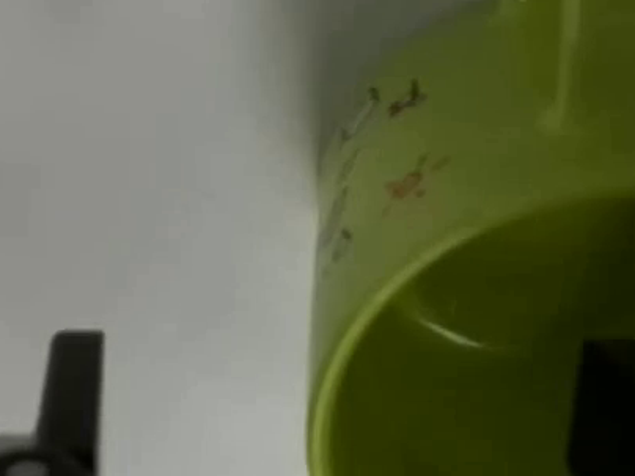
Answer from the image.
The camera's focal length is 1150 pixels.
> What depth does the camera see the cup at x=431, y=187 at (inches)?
6.9 inches
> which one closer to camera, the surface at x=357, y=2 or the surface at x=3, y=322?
the surface at x=357, y=2
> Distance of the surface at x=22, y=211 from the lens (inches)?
10.3 inches
